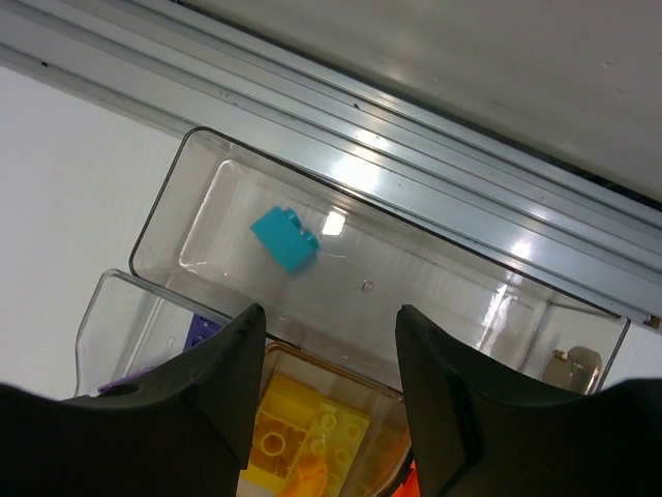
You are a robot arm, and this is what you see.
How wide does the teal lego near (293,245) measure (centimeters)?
2.1 cm
